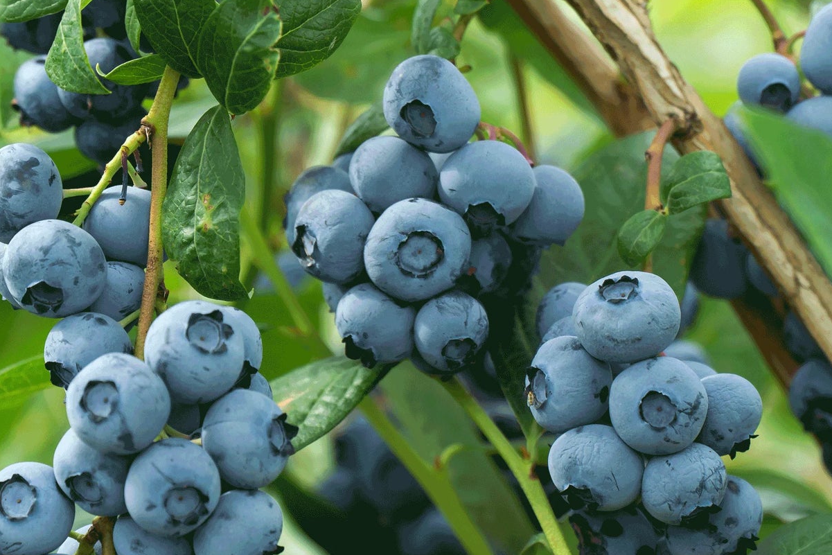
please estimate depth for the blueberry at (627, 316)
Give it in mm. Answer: 234 millimetres
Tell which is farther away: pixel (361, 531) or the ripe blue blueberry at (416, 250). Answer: Pixel (361, 531)
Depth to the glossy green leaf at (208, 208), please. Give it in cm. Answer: 23.1 centimetres
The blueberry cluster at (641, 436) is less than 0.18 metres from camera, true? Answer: No
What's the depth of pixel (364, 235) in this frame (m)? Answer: 0.252 metres
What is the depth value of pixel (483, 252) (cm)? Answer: 25.7 centimetres
